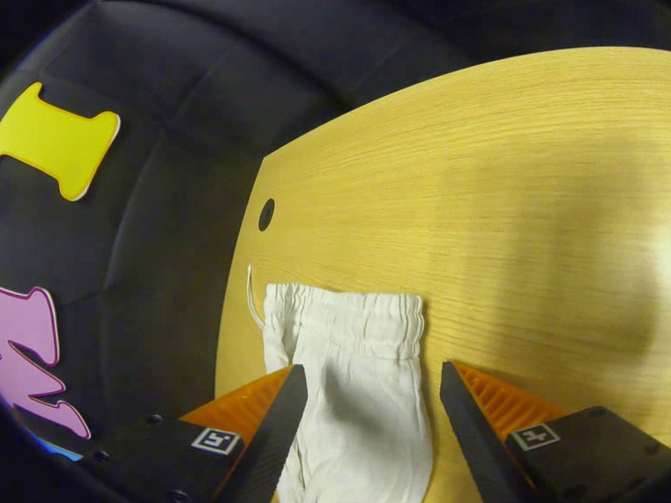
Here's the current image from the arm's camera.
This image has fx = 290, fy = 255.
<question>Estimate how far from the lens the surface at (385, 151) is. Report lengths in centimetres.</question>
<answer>Depth: 23.9 centimetres.</answer>
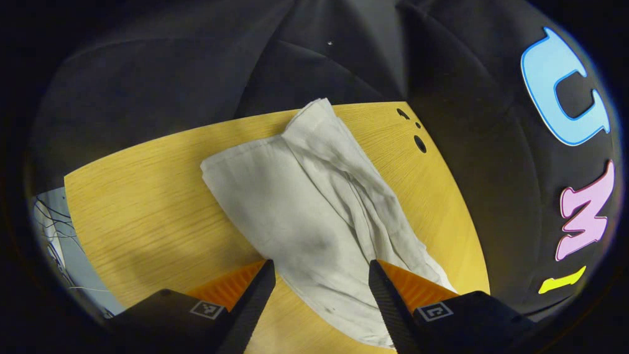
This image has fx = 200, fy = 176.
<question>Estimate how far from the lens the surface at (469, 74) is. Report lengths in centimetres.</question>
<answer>Depth: 31.1 centimetres.</answer>
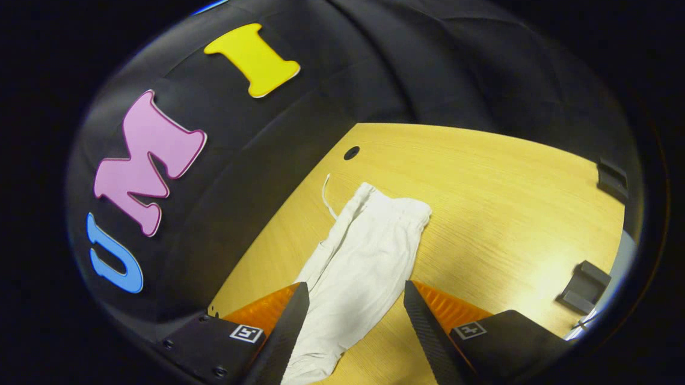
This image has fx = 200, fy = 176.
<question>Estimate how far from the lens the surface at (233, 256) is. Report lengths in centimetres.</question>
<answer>Depth: 55.8 centimetres.</answer>
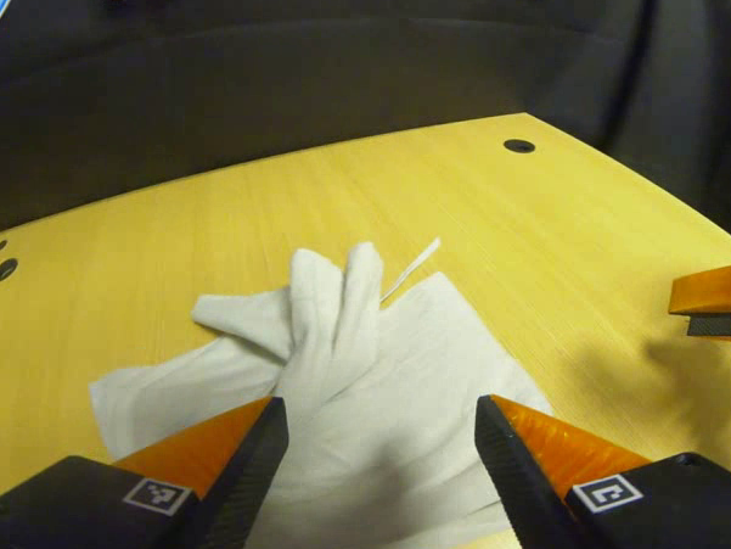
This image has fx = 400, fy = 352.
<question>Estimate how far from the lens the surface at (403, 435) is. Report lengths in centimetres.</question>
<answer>Depth: 26.1 centimetres.</answer>
